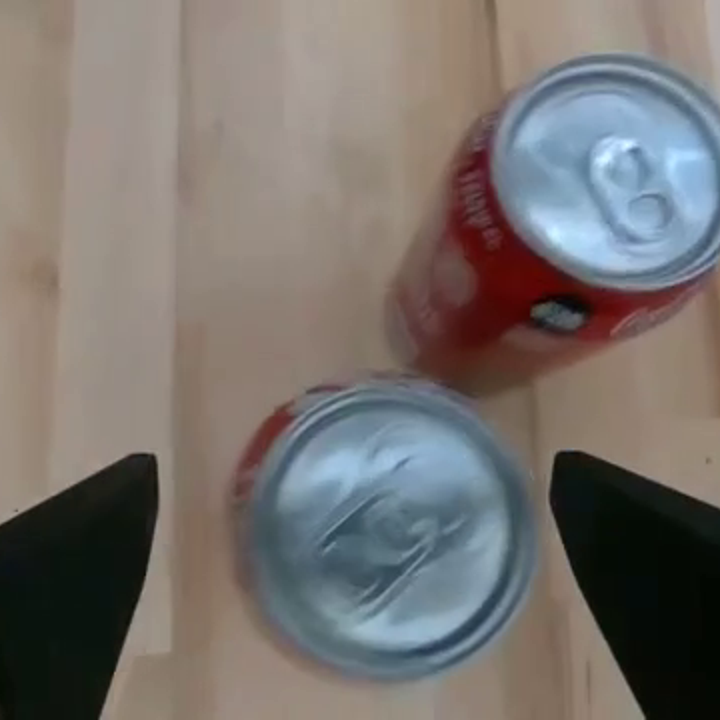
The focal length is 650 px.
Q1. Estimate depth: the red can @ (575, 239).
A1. 13.5 centimetres

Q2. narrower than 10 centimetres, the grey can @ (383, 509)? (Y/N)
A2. Y

